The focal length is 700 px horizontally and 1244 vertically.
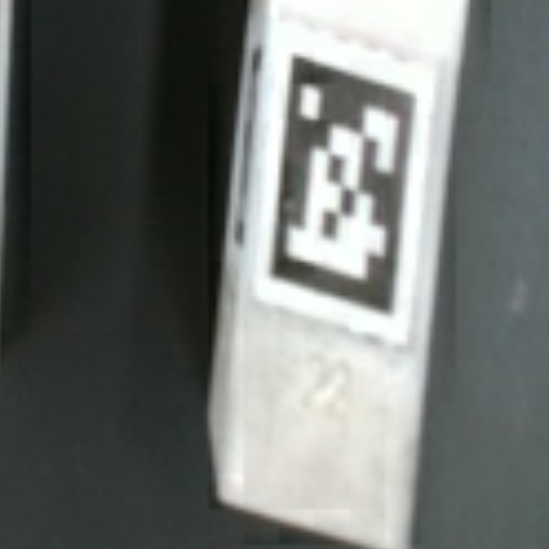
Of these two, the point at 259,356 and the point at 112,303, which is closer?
the point at 259,356

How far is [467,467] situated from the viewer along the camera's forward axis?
14.4 centimetres

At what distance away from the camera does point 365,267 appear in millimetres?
108

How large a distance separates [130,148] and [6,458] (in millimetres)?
41

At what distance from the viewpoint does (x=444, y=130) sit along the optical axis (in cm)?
10.8

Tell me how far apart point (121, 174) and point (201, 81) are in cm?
1.8

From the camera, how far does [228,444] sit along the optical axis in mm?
106

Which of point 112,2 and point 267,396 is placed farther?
point 112,2

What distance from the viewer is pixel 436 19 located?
107 mm

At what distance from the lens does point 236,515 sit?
13.8cm

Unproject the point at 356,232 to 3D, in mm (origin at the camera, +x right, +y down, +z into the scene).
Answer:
(12, -4, 107)

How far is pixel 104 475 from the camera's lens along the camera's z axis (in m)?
0.134

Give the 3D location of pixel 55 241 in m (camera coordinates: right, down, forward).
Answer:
(-0.041, -0.003, 0.130)

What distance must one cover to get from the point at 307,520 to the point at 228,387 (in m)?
0.016

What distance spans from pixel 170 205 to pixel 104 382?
23 millimetres

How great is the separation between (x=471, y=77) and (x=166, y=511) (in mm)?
76

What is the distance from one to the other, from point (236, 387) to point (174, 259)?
0.032 metres

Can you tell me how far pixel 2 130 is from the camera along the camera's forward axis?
12.5cm

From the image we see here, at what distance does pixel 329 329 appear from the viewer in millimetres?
108

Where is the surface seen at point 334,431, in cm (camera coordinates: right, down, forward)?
(0.9, 1.3, 10.8)

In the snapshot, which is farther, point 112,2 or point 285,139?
point 112,2
